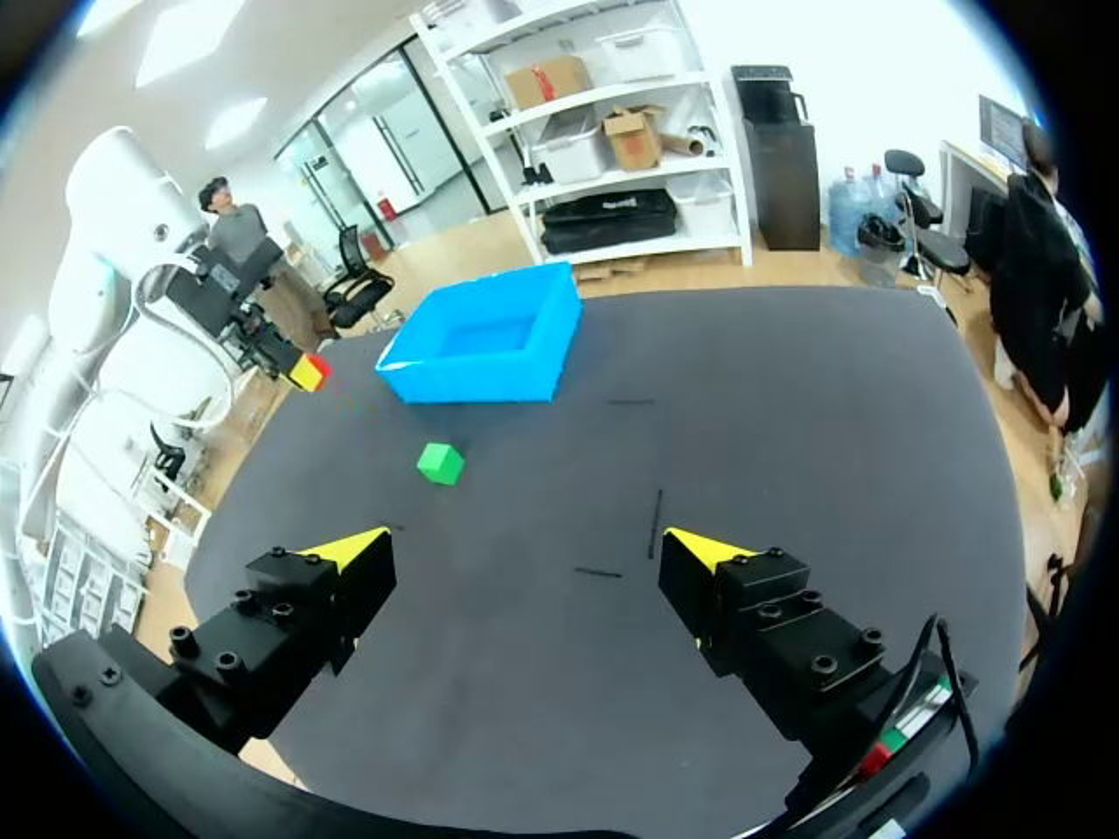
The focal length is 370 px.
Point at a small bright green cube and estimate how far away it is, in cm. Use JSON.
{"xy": [441, 464], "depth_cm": 34.7}
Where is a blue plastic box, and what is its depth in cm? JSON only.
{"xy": [486, 339], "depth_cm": 50.4}
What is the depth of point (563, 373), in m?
0.407
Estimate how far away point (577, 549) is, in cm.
27.2
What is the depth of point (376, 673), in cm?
24.5
